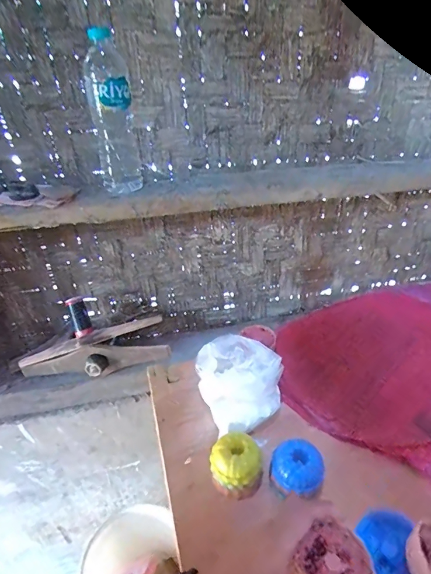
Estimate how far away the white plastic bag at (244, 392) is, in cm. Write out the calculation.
Endpoints: (239, 335), (239, 431)
True size ≈ 13.8 cm
Size in the image = 431 - 335 = 96 px
Focal length ≈ 370 px
Depth = focal length * true size / size in the image = 370 * 13.8 / 96 = 53.2 cm
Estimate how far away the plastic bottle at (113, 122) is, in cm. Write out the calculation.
Endpoints: (99, 26), (123, 195)
True size ≈ 27.0 cm
Size in the image = sqrt((123 - 99)^2 + (195 - 26)^2) = 171 px
Depth = focal length * true size / size in the image = 370 * 27.0 / 171 = 58.4 cm
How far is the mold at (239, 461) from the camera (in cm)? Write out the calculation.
Endpoints: (236, 431), (236, 499)
True size ≈ 8.1 cm
Size in the image = 499 - 431 = 68 px
Depth = focal length * true size / size in the image = 370 * 8.1 / 68 = 44.1 cm
